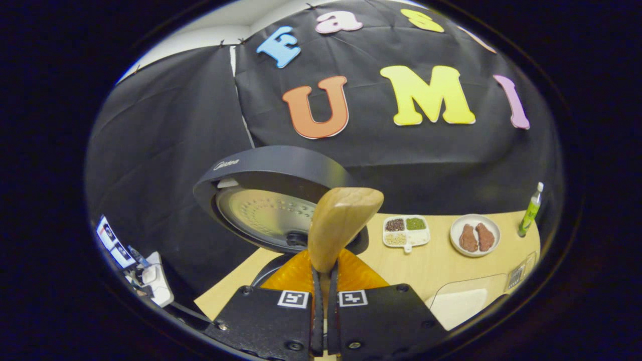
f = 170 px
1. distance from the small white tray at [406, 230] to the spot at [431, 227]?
10.3 cm.
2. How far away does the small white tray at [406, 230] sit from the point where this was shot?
46.5 cm.
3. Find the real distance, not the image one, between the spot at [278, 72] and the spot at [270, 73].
5.6 cm.
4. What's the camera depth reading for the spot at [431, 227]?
45.1 cm.
